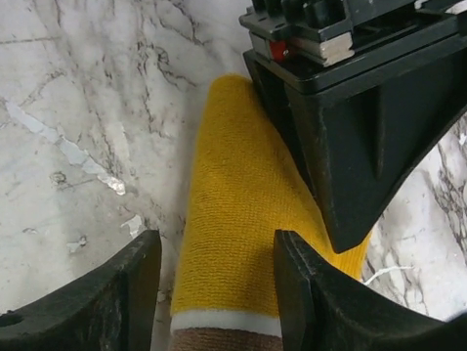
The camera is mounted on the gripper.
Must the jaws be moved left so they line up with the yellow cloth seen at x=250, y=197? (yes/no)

No.

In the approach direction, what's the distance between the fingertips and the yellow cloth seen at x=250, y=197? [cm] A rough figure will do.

2 cm.

